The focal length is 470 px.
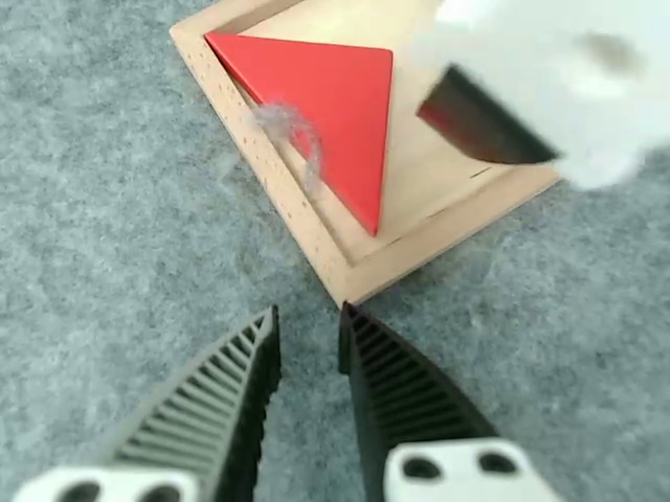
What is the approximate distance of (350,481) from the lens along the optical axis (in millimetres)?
140

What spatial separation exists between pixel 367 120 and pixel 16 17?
0.150m

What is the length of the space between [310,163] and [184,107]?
2.17 inches

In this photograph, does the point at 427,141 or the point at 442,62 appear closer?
the point at 442,62

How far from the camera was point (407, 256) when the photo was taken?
15.0cm

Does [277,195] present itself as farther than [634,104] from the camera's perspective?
Yes

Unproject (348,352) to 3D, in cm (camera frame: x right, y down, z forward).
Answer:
(0.4, 2.6, 12.2)

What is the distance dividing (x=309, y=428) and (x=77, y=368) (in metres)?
0.076

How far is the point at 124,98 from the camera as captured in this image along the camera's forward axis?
177 mm

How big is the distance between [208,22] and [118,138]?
0.176ft

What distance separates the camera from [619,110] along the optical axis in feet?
0.213

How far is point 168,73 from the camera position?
17.9 centimetres

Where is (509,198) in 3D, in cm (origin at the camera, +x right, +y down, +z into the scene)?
(5.8, -1.8, 15.5)

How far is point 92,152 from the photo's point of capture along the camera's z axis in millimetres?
171

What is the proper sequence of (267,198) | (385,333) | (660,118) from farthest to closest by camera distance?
(267,198), (385,333), (660,118)

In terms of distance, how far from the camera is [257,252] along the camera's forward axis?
6.28 inches

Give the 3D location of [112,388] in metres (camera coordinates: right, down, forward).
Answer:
(-0.069, 0.043, 0.149)

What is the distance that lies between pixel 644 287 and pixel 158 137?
0.174 metres

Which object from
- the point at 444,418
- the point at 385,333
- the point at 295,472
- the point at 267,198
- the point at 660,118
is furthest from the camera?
the point at 267,198

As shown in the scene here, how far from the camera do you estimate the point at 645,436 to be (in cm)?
14.2

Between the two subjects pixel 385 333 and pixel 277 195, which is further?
pixel 277 195

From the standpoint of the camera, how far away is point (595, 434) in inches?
5.62

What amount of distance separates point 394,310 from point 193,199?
7.9cm
